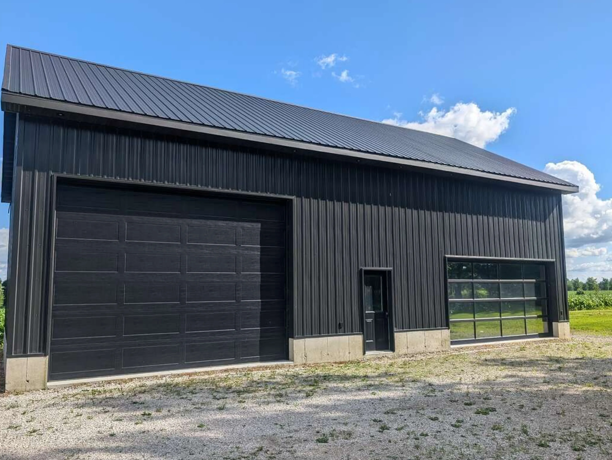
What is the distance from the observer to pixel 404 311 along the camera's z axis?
11743 mm

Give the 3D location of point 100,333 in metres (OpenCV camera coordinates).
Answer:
(-3.89, 1.96, 8.58)

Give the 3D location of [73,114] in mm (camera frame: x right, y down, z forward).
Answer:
(-4245, -2117, 8390)

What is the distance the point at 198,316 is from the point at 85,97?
16.1 ft

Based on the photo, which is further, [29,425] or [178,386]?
[178,386]

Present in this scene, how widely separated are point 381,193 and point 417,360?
4.30 meters

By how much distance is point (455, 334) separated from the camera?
12625 millimetres

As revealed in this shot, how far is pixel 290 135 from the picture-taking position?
10711 mm

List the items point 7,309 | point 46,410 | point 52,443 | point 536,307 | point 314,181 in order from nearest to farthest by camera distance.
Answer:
point 52,443 → point 46,410 → point 7,309 → point 314,181 → point 536,307

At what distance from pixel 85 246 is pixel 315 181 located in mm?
5237

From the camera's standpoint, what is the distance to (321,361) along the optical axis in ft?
34.0

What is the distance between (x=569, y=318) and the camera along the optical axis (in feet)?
78.4

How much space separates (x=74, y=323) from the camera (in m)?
8.38

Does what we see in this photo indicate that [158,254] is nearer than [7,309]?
No

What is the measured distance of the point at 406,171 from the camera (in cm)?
1229

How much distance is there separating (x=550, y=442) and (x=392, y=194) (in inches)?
316

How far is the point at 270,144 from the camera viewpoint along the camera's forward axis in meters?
10.2

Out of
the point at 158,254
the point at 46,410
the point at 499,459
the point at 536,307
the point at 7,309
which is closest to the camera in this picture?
the point at 499,459

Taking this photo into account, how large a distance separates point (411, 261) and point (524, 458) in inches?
313

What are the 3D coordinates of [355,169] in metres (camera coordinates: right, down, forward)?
(1.28, -1.56, 11.61)

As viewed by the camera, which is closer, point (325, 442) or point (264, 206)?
point (325, 442)

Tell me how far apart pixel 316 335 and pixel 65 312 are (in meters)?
5.18

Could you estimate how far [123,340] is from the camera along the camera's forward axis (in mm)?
8771
